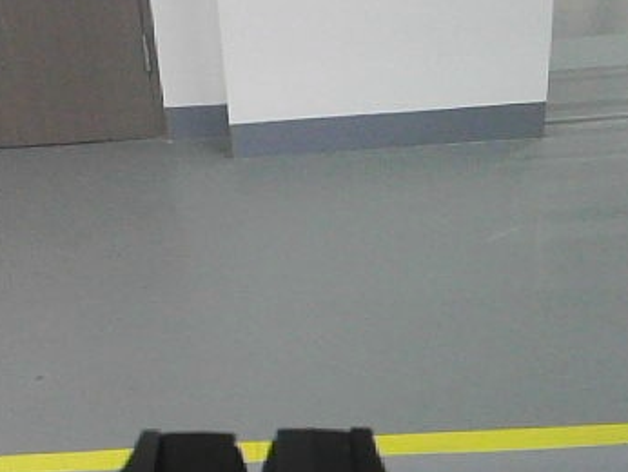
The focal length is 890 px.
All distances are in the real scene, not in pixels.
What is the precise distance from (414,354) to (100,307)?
2.346 feet

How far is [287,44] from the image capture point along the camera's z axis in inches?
103.16

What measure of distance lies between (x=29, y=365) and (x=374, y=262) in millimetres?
805

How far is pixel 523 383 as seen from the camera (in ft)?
5.363

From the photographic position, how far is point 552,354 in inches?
67.58

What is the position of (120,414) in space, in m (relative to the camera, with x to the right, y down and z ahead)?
(-0.352, 0.326, 1.608)

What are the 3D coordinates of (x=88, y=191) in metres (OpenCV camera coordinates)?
(-0.661, -0.131, 2.593)

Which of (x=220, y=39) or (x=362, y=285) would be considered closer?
(x=362, y=285)

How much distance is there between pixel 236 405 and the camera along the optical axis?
1.613 metres

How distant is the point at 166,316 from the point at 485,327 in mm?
668

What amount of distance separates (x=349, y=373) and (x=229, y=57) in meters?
1.263

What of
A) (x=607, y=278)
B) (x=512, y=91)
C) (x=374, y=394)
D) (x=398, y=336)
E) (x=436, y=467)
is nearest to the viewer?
(x=436, y=467)

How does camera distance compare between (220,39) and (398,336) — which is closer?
(398,336)

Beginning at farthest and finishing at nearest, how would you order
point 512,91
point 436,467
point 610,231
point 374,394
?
point 512,91, point 610,231, point 374,394, point 436,467

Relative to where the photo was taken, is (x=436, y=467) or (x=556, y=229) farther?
(x=556, y=229)

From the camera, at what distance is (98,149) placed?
291.4 centimetres

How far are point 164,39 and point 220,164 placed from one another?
0.466 m

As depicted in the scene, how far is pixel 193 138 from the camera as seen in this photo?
2.942 m

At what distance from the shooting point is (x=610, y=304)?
1866 mm

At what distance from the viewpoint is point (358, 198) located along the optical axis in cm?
242.3

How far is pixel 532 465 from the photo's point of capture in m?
1.434

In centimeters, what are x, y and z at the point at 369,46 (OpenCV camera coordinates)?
(15.8, -54.8, 262.9)

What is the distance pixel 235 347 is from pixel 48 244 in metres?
0.749
